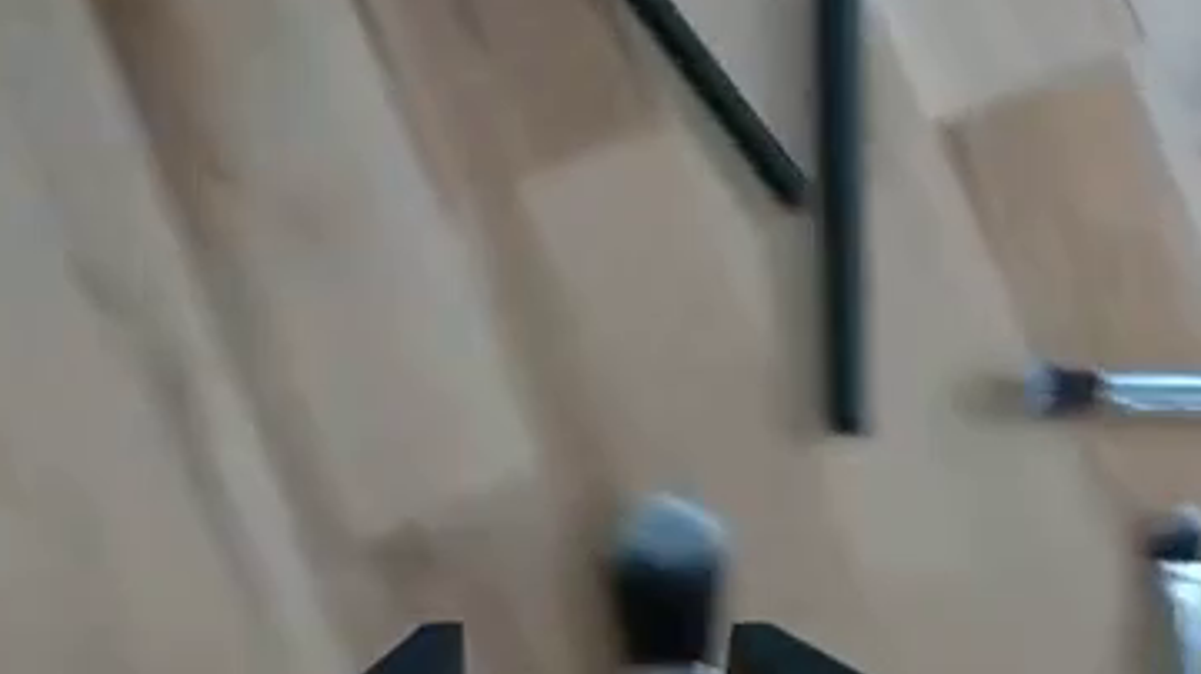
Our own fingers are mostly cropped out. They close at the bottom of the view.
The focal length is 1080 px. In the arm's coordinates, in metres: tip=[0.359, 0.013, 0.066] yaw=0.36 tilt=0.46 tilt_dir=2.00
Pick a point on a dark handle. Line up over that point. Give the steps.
Dark handle: at (842, 241)
Where the gripper would land: (587, 629)
Error right in the image ≈ 0.045 m
Error up in the image ≈ 0.068 m
Image right, in the arm's axes = (cos(yaw), sin(yaw)) = (cos(0.36), sin(0.36)) = (0.936, 0.352)
Image up, in the arm's axes = (-sin(yaw), cos(yaw)) = (-0.352, 0.936)
Move = error right × image right + error up × image up = 0.045 × (0.936, 0.352) + 0.068 × (-0.352, 0.936) = (0.018, 0.079) m
Target = tip + move = (0.359, 0.013) + (0.018, 0.079) = (0.377, 0.092) m
Length of the move = √(0.018² + 0.079²) = 0.081 m
Lined up already (within 0.02 m)? 0.081 ≥ 0.02, so no
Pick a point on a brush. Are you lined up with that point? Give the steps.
Brush: at (672, 538)
Where the gripper would land: (587, 629)
Error right in the image ≈ 0.015 m
Error up in the image ≈ 0.016 m
Image right, in the arm's axes = (cos(yaw), sin(yaw)) = (cos(0.36), sin(0.36)) = (0.936, 0.352)
Image up, in the arm's axes = (-sin(yaw), cos(yaw)) = (-0.352, 0.936)
Move = error right × image right + error up × image up = 0.015 × (0.936, 0.352) + 0.016 × (-0.352, 0.936) = (0.008, 0.020) m
Target = tip + move = (0.359, 0.013) + (0.008, 0.020) = (0.367, 0.033) m
Length of the move = √(0.008² + 0.020²) = 0.022 m
Lined up (within 0.02 m)? 0.022 ≥ 0.02, so no
